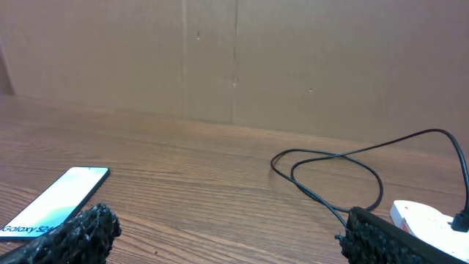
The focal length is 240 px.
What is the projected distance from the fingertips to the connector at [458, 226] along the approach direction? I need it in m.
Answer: 0.131
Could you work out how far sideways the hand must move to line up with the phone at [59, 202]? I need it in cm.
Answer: 26.1 left
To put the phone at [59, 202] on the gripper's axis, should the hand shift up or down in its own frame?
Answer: down
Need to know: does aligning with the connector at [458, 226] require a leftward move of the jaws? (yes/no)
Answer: No.
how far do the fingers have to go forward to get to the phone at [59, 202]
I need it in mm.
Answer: 204
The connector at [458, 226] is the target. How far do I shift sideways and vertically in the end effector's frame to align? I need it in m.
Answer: 0.257 right, 0.141 down
